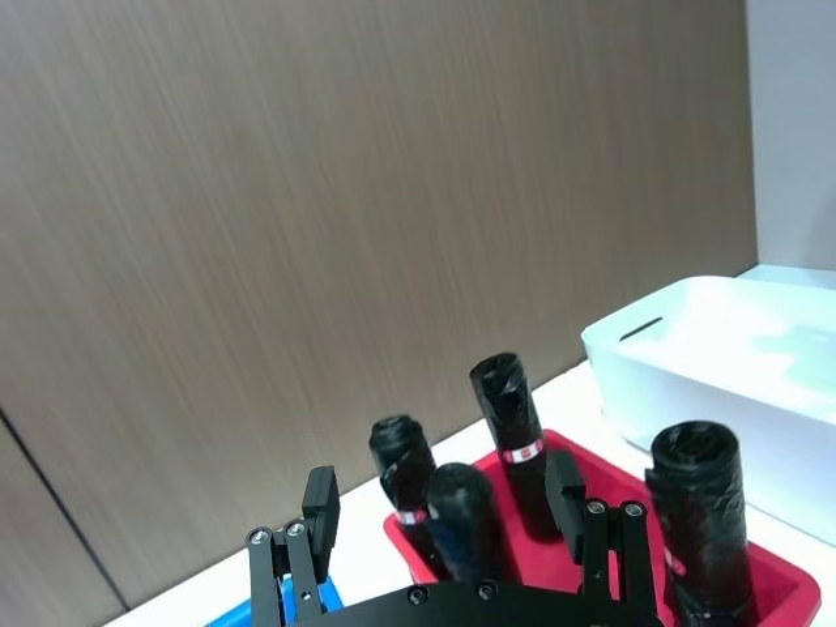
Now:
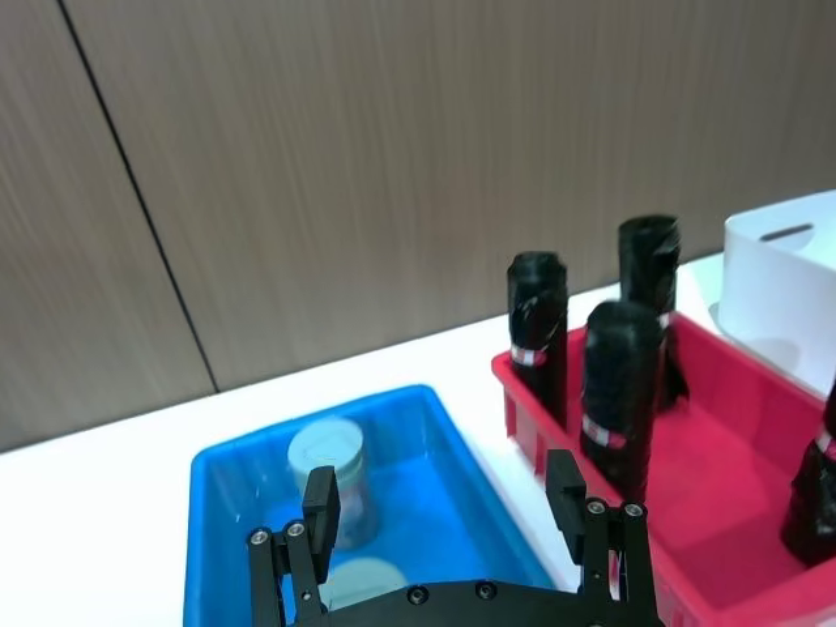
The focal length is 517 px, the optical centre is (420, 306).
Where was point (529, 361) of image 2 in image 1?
[411, 520]
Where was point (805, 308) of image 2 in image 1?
[662, 404]
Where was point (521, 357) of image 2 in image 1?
[403, 518]
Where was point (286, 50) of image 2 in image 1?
[147, 270]
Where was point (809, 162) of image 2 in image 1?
[658, 253]
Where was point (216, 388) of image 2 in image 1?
[125, 606]
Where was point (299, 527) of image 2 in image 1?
on the gripper
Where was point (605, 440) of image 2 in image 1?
hidden
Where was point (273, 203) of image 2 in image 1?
[157, 406]
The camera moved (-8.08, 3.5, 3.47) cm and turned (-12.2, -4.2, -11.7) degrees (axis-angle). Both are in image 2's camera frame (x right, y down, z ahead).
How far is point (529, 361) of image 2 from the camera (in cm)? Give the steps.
Same point in image 1: (411, 520)
Lens distortion: small
Without the rotation = (411, 520) rotated by (12.2, 4.2, 11.7) degrees = (418, 398)
Parallax in x = 418 - 529 = -111 px
Pixels from centre = 418 - 420 = -2 px
Depth = (focal length * move right - pixels from centre * move ahead) / parallax = (517 * (-8.08) - (-2) * 3.47) / (-111) = (-4177.36 - (-6.94)) / (-111) = -4170.42 / (-111) = 37.6 cm
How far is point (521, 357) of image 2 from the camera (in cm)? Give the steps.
Same point in image 1: (403, 518)
Lens distortion: small
Without the rotation = (403, 518) rotated by (12.2, 4.2, 11.7) degrees = (411, 395)
Parallax in x = 411 - 521 = -110 px
Pixels from centre = 411 - 420 = -9 px
Depth = (focal length * move right - pixels from centre * move ahead) / parallax = (517 * (-8.08) - (-9) * 3.47) / (-110) = (-4177.36 - (-31.23)) / (-110) = -4146.13 / (-110) = 37.7 cm
